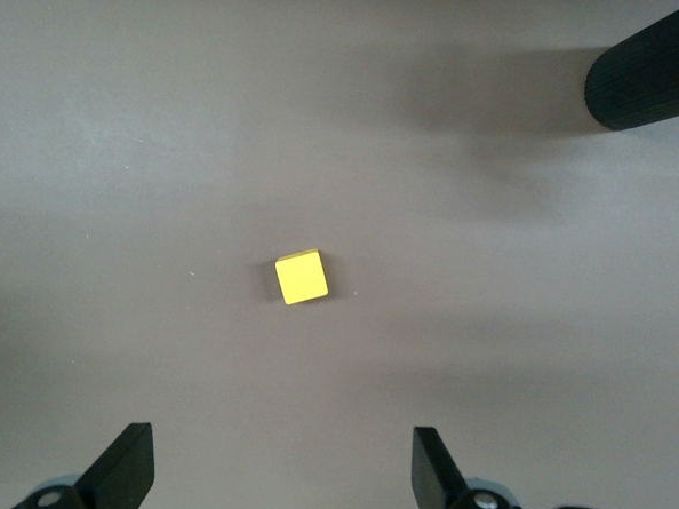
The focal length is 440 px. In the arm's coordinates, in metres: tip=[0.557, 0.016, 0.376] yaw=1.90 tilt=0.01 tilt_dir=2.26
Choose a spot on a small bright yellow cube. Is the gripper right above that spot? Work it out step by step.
Small bright yellow cube: at (302, 277)
Spot straight below the gripper: (300, 297)
Offset right in the image: about 0.002 m
Offset up in the image: about 0.022 m
Image right, in the arm's axes = (cos(yaw), sin(yaw)) = (cos(1.90), sin(1.90)) = (-0.323, 0.946)
Image up, in the arm's axes = (-sin(yaw), cos(yaw)) = (-0.946, -0.323)
Move = offset right * image right + offset up * image up = 0.002 * (-0.323, 0.946) + 0.022 * (-0.946, -0.323) = (-0.021, -0.005) m
New position = tip + move = (0.557, 0.016) + (-0.021, -0.005) = (0.536, 0.011) m
Distance to move = sqrt((-0.021)^2 + (-0.005)^2) = 0.022 m
Lined up (within 0.02 m)? 0.022 >= 0.02, so no
